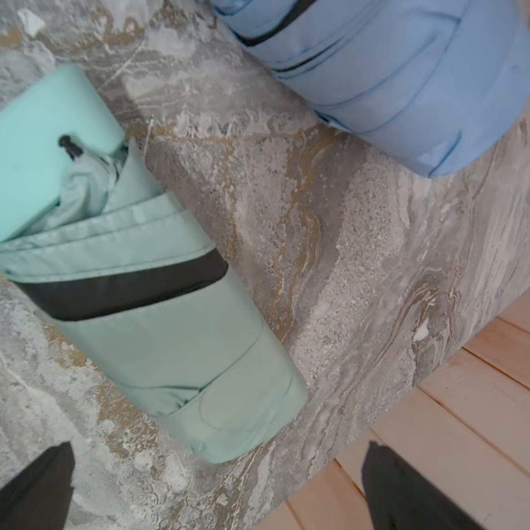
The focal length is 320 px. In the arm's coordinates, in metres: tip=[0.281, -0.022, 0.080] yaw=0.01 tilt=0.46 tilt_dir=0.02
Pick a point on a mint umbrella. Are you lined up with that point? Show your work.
Mint umbrella: pixel (139, 305)
Where the gripper would land: (183, 381)
Offset right in the image: about -0.013 m
Offset up in the image: about 0.034 m
Image right, in the arm's axes = (cos(yaw), sin(yaw)) = (cos(0.01), sin(0.01)) = (1.000, 0.010)
Image up, in the arm's axes = (-sin(yaw), cos(yaw)) = (-0.010, 1.000)
Move = offset right * image right + offset up * image up = -0.013 * (1.000, 0.010) + 0.034 * (-0.010, 1.000) = (-0.013, 0.034) m
Goal = tip + move = (0.281, -0.022) + (-0.013, 0.034) = (0.268, 0.012) m
Length of the move = sqrt((-0.013)^2 + 0.034^2) = 0.036 m
Lined up (within 0.02 m)? 0.036 >= 0.02, so no
